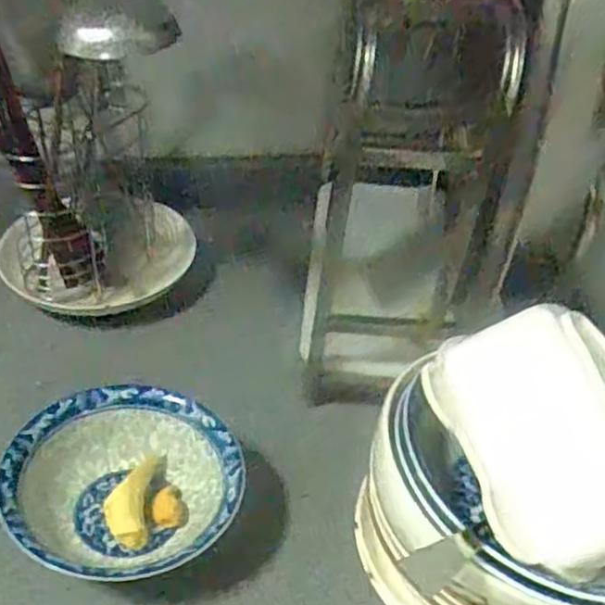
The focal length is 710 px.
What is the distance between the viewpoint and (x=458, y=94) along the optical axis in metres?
0.542

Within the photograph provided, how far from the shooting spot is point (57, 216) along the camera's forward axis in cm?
59.1

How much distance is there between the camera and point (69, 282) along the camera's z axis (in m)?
0.608

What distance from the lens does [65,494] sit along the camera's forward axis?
0.451 meters

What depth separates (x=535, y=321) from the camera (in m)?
0.362

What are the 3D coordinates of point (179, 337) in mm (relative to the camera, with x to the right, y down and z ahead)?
(-111, 32, 636)

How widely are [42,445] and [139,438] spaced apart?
6.9 centimetres

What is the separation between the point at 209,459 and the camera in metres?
0.462

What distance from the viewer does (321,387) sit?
55.8 cm

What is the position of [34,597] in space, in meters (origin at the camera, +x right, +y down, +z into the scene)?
(-0.167, 0.184, 0.405)

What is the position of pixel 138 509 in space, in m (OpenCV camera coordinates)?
(-0.107, 0.135, 0.442)

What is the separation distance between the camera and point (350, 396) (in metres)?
0.565

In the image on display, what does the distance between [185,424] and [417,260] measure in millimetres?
281

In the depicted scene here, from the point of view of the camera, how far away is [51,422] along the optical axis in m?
0.463
